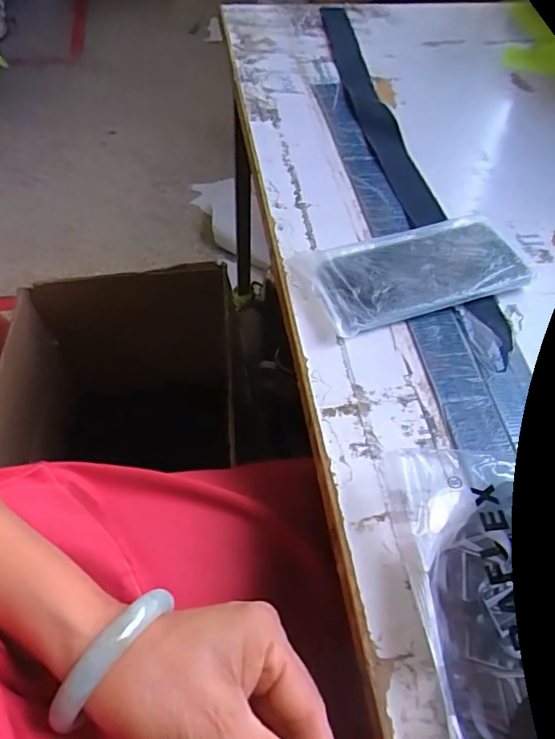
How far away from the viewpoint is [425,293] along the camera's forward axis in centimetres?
40.9

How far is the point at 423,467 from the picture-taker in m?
0.336

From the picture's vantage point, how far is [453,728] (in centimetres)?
24.6

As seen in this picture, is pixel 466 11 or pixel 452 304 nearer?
pixel 452 304

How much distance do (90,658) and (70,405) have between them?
3.000ft

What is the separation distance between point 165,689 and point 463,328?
317 millimetres

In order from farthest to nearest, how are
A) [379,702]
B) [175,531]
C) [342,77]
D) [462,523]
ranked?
[342,77] → [175,531] → [462,523] → [379,702]

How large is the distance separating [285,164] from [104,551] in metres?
0.405

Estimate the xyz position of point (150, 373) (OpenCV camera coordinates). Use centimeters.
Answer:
(-26.0, 0.7, 104.7)

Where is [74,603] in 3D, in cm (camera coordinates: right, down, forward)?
(-9.3, 10.7, 23.5)

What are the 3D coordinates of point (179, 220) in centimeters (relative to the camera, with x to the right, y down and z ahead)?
(-31.0, -47.0, 161.6)

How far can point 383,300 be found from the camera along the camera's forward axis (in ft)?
1.316

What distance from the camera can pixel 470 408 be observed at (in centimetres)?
36.3

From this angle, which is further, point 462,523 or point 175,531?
point 175,531

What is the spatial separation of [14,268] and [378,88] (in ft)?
3.942

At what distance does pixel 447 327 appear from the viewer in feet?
1.320

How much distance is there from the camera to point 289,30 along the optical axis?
0.724 meters

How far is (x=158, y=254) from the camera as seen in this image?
1488mm

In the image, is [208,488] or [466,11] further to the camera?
[466,11]

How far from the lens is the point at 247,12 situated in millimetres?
744

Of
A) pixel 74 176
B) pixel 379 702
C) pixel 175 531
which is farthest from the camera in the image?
pixel 74 176

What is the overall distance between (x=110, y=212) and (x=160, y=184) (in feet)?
0.599

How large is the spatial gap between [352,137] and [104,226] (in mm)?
1247
